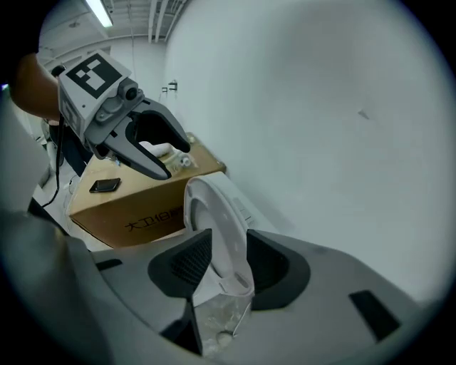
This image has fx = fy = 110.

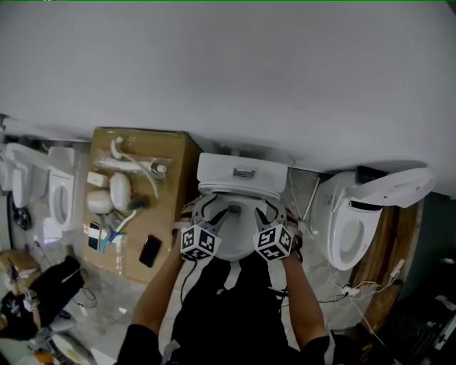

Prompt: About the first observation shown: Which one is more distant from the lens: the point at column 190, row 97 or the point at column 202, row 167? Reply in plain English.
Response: the point at column 190, row 97

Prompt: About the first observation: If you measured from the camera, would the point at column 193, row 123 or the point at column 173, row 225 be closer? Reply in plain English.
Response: The point at column 173, row 225 is the nearer one.

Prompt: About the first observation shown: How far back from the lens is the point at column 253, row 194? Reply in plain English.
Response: 44.8 centimeters, roughly.

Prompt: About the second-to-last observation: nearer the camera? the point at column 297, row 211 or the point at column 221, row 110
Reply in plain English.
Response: The point at column 297, row 211 is closest.

